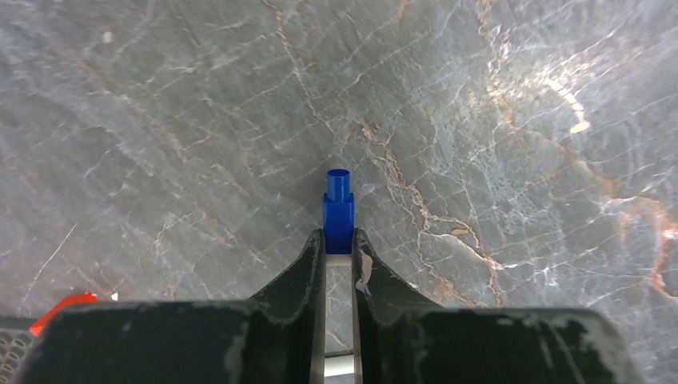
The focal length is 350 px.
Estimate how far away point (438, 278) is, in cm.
16.4
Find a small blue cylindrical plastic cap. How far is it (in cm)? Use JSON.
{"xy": [338, 206], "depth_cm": 13.6}
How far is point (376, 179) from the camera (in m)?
0.144
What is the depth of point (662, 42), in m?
0.105
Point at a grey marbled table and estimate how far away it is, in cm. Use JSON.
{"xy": [496, 160], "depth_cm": 13.2}
